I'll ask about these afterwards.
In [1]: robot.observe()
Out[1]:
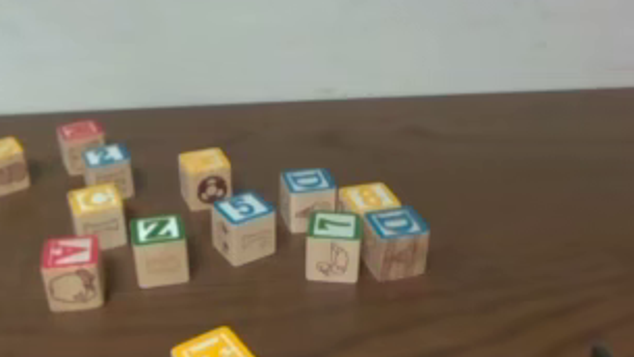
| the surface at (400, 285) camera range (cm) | 39.5 |
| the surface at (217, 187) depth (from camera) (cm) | 45.6 |
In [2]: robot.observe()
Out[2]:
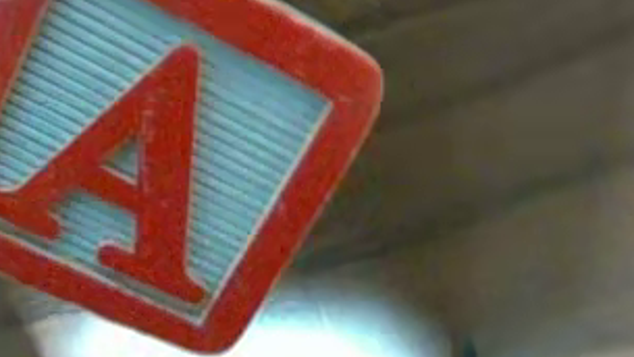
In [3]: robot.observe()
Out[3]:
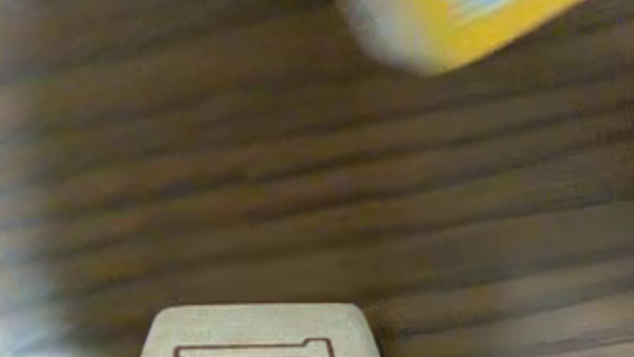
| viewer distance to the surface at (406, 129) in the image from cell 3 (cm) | 8.9 |
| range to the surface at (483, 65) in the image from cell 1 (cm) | 64.2 |
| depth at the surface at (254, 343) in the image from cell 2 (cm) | 9.4 |
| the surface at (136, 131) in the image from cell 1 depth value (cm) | 56.8 |
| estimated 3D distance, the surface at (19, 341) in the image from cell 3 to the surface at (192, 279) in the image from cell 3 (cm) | 2.7 |
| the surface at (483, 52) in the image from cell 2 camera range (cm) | 8.6 |
